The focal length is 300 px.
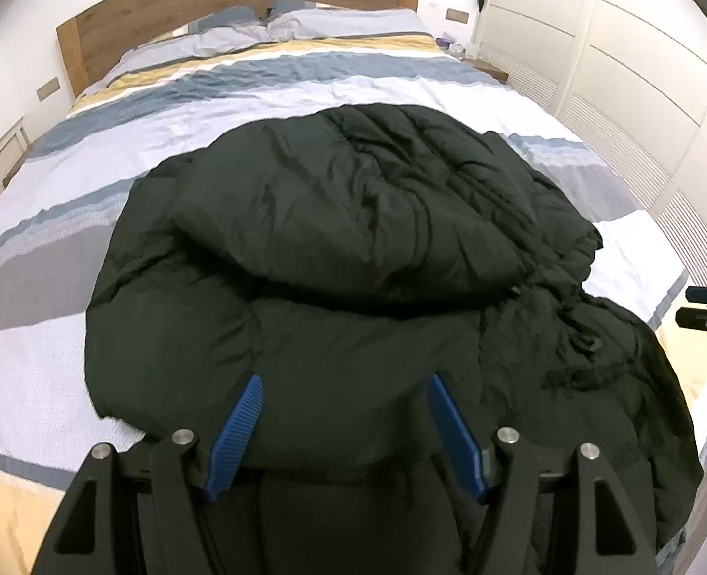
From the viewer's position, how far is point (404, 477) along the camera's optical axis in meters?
0.137

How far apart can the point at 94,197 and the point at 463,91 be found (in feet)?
2.792

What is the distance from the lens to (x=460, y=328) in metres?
0.171

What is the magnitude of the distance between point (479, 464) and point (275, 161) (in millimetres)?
224

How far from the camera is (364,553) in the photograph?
0.110 metres

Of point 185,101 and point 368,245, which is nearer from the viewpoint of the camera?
point 368,245

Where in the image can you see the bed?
[102,126]

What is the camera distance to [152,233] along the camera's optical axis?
0.684 feet

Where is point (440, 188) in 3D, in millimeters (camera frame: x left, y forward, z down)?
(-57, 186, -64)

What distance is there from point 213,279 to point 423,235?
133mm

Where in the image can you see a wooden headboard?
(231,7)

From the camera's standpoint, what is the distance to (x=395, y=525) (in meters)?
0.120

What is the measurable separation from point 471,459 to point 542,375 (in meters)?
0.145

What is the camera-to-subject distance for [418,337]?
164mm

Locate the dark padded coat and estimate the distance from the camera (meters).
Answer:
(350,269), 0.157 meters

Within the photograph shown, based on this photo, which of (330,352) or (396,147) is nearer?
(330,352)

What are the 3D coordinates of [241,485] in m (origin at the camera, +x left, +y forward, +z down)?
(0.062, 0.135, 0.109)

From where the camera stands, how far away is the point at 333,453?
0.130 m

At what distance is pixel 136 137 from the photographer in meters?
0.458

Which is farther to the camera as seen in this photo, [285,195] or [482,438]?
[285,195]
